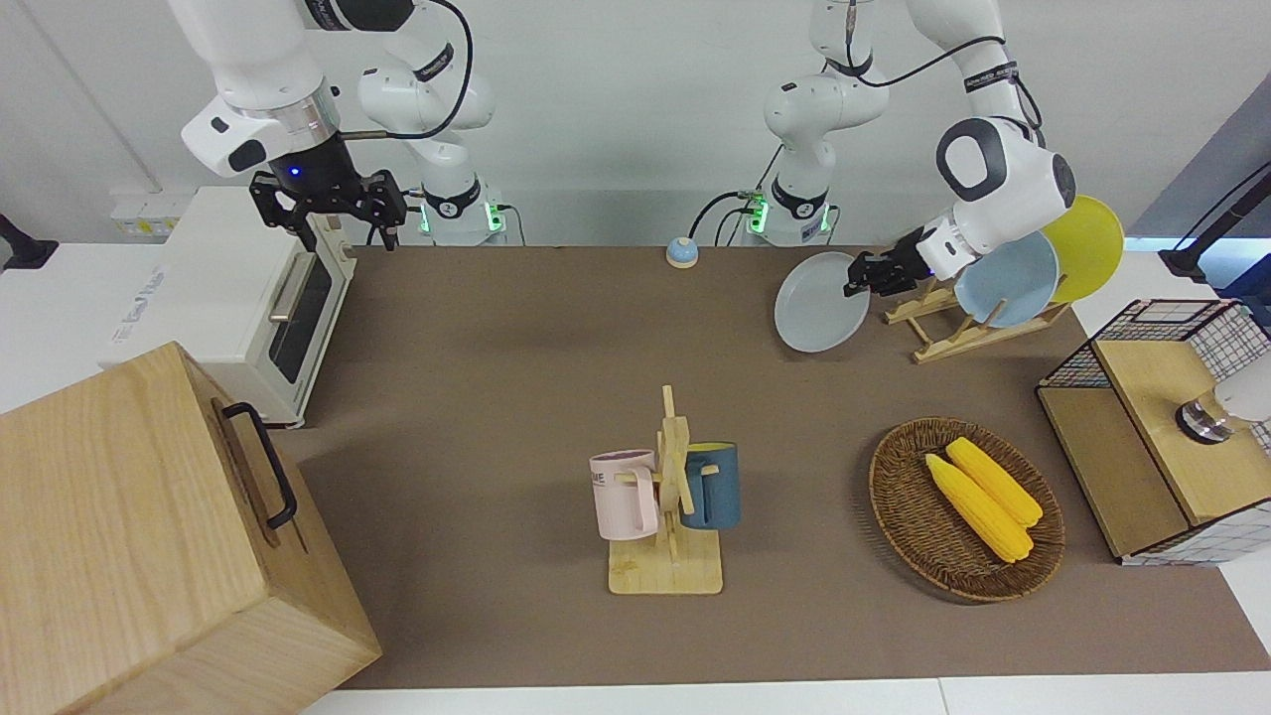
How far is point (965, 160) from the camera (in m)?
0.82
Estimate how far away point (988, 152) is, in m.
0.80
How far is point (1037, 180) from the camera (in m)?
0.78
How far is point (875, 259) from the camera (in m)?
0.96
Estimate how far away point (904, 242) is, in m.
0.94
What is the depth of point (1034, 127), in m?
0.88
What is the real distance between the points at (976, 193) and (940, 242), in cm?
7.7
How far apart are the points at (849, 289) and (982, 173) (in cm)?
28.0
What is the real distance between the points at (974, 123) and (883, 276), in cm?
25.1
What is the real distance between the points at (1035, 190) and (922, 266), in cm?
17.9
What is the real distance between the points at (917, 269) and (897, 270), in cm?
4.4
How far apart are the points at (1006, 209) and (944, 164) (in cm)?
10.2
